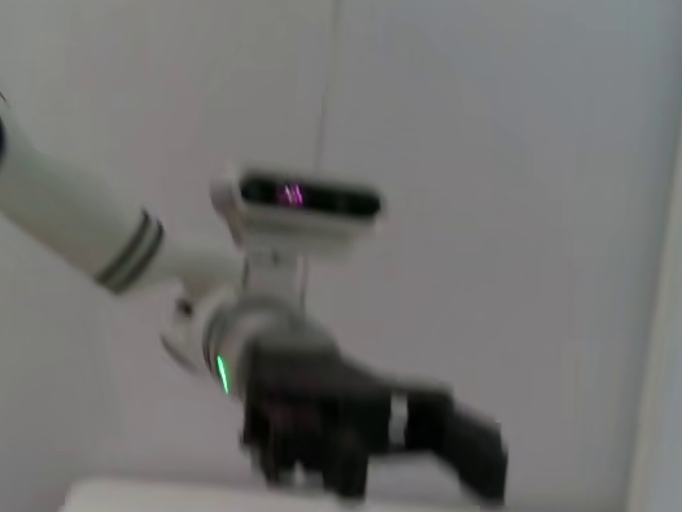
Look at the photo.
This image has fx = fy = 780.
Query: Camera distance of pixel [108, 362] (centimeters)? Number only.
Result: 76.5
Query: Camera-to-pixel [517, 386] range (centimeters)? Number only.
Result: 84.7
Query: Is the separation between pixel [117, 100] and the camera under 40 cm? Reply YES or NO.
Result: NO.
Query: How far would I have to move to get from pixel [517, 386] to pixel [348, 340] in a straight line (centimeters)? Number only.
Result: 19.5
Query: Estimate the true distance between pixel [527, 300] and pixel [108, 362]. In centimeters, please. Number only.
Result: 43.1
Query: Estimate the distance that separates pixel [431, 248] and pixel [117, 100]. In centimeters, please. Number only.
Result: 33.9
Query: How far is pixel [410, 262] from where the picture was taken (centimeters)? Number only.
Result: 80.1
